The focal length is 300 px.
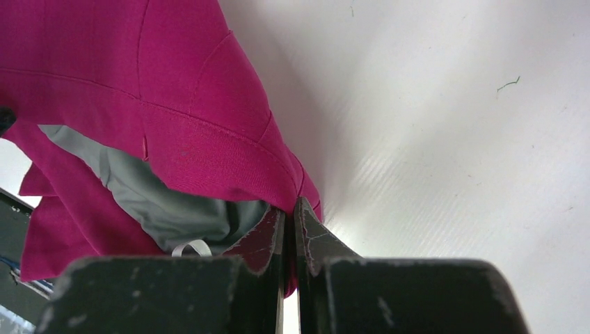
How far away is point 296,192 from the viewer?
13.5 cm

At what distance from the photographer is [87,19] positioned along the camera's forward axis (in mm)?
175

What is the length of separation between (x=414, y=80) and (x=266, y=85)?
114mm

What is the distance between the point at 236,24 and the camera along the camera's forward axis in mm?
239

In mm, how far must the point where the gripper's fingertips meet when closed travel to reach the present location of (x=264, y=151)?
31

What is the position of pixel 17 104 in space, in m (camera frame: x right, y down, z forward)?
(-0.206, -0.048, 0.223)

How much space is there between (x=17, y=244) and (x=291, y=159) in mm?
340

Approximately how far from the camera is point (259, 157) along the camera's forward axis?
0.132m

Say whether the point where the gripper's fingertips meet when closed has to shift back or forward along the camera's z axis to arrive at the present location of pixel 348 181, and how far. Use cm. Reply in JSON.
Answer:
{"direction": "forward", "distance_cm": 9.9}

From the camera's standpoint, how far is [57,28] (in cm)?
18.8

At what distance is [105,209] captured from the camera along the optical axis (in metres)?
0.236

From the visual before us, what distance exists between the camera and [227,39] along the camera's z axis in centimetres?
15.5

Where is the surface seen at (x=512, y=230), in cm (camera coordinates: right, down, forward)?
(17.3, 4.9, 23.6)

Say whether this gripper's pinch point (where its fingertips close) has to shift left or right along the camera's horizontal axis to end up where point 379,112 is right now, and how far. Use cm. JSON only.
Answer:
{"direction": "right", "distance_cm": 6.9}

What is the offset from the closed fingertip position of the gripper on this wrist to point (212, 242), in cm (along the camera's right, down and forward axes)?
(-5.8, 3.8, 7.1)

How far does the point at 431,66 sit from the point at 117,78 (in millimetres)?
213

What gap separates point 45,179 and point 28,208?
0.082 metres

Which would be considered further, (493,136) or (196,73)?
(493,136)

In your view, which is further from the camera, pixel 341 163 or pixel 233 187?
pixel 341 163

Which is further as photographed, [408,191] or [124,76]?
[408,191]

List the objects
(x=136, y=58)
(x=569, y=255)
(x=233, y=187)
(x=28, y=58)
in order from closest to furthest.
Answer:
(x=233, y=187) < (x=136, y=58) < (x=28, y=58) < (x=569, y=255)

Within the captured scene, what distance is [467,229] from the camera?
241mm

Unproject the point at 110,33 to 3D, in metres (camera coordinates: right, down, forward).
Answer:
(-0.103, -0.076, 0.168)

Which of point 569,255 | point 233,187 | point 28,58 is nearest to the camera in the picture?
point 233,187

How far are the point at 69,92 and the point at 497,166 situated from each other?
0.315 metres

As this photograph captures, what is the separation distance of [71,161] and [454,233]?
0.318 meters

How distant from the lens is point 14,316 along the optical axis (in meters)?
0.326
